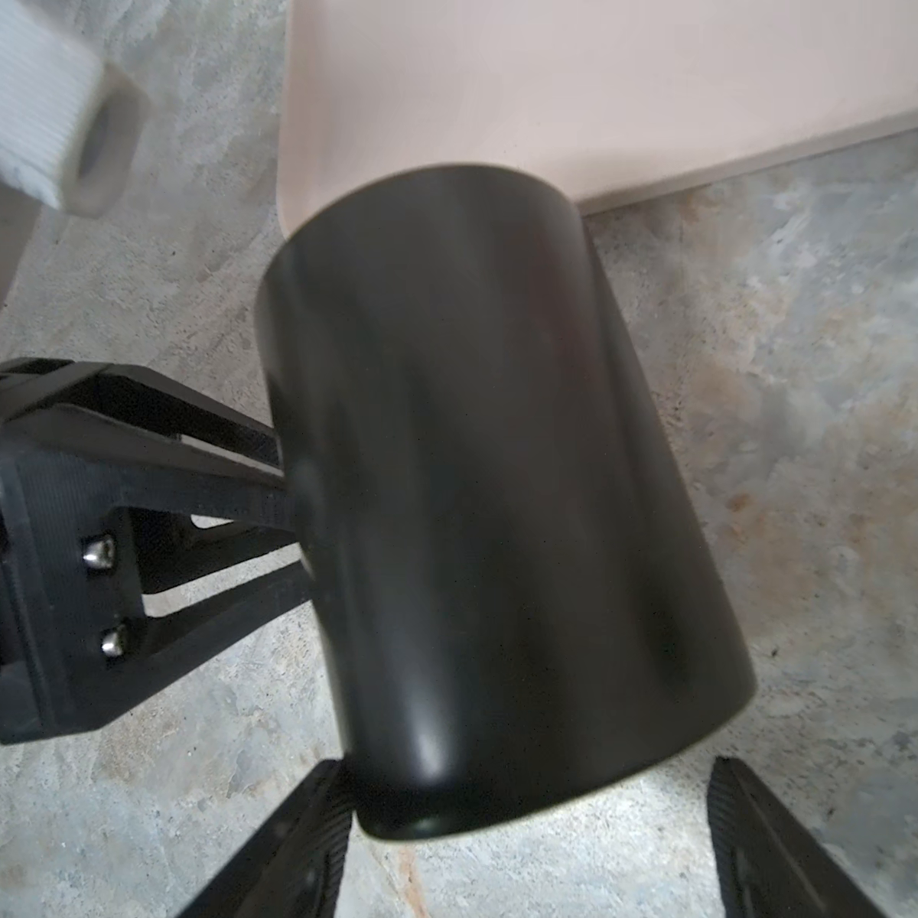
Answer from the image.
Query: What's the spacing between the jaw tips and the dark cylinder?
A: 4.7 cm B: 1.3 cm C: 2.0 cm D: 3.1 cm
Result: D
